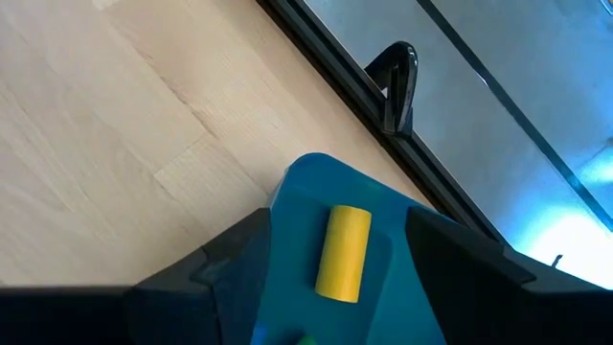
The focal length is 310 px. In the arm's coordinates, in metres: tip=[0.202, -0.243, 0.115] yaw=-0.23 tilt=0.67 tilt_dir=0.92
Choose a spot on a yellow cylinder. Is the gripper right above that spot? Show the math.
Yellow cylinder: pixel (342, 251)
Where the gripper would land: (267, 237)
Error right in the picture ≈ 0.049 m
Error up in the picture ≈ -0.010 m
Picture right, in the arm's axes = (cos(yaw), sin(yaw)) = (cos(-0.23), sin(-0.23)) = (0.974, -0.228)
Picture up, in the arm's axes = (-sin(yaw), cos(yaw)) = (0.228, 0.974)
Move = error right × picture right + error up × picture up = 0.049 × (0.974, -0.228) + (-0.010) × (0.228, 0.974) = (0.045, -0.021) m
Target = tip + move = (0.202, -0.243) + (0.045, -0.021) = (0.247, -0.264) m
Distance to move = √(0.045² + (-0.021)²) = 0.050 m
Lined up (within 0.02 m)? 0.050 ≥ 0.02, so no
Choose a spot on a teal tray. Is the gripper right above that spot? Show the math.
Teal tray: pixel (306, 192)
Where the gripper would land: (267, 237)
Error right in the picture ≈ 0.026 m
Error up in the picture ≈ 0.032 m
Picture right, in the arm's axes = (cos(yaw), sin(yaw)) = (cos(-0.23), sin(-0.23)) = (0.974, -0.228)
Picture up, in the arm's axes = (-sin(yaw), cos(yaw)) = (0.228, 0.974)
Move = error right × picture right + error up × picture up = 0.026 × (0.974, -0.228) + 0.032 × (0.228, 0.974) = (0.033, 0.025) m
Target = tip + move = (0.202, -0.243) + (0.033, 0.025) = (0.235, -0.218) m
Distance to move = √(0.033² + 0.025²) = 0.041 m
Lined up (within 0.02 m)? 0.041 ≥ 0.02, so no
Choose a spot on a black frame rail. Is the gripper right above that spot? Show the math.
Black frame rail: pixel (384, 125)
Where the gripper would land: (267, 237)
Error right in the picture ≈ 0.083 m
Error up in the picture ≈ 0.084 m
Picture right, in the arm's axes = (cos(yaw), sin(yaw)) = (cos(-0.23), sin(-0.23)) = (0.974, -0.228)
Picture up, in the arm's axes = (-sin(yaw), cos(yaw)) = (0.228, 0.974)
Move = error right × picture right + error up × picture up = 0.083 × (0.974, -0.228) + 0.084 × (0.228, 0.974) = (0.100, 0.063) m
Target = tip + move = (0.202, -0.243) + (0.100, 0.063) = (0.302, -0.180) m
Distance to move = √(0.100² + 0.063²) = 0.118 m
Lined up (within 0.02 m)? 0.118 ≥ 0.02, so no
